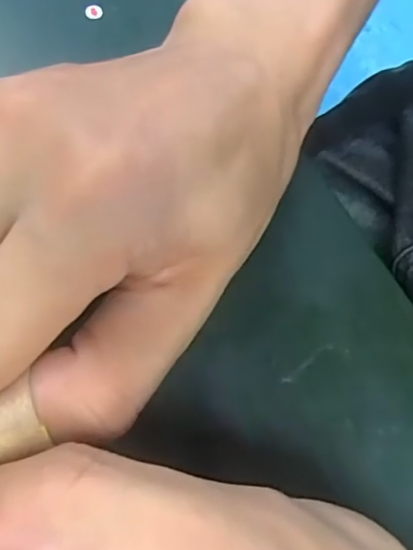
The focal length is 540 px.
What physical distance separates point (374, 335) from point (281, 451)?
0.043m

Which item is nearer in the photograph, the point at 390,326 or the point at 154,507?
the point at 154,507

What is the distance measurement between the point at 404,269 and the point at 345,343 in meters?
0.185

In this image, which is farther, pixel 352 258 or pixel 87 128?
pixel 352 258

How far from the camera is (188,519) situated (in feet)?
0.287

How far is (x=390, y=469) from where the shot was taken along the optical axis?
15.7 centimetres

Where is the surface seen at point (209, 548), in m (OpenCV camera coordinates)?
(0.000, 0.040, 0.086)

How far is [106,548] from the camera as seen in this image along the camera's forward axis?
0.280 ft

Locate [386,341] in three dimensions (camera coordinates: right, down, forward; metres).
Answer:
(0.051, 0.018, 0.166)

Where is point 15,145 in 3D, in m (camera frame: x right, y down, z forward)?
(-0.034, -0.023, 0.091)

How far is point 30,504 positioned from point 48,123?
0.202 ft

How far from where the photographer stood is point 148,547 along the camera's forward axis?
0.086 m

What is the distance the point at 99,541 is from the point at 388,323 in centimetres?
11.0

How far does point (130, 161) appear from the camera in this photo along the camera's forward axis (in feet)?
0.290

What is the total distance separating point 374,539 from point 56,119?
0.090 meters

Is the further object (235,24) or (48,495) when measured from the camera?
(235,24)

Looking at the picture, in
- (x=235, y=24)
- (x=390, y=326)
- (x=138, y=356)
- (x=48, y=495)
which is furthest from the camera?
(x=390, y=326)

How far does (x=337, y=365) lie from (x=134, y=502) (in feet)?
0.296

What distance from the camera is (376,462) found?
0.157 metres

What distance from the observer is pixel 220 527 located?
87 mm

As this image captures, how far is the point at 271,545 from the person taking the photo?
0.086 metres

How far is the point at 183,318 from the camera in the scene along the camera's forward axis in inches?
4.59

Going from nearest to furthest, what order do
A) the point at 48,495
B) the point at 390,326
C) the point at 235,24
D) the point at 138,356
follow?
the point at 48,495
the point at 138,356
the point at 235,24
the point at 390,326
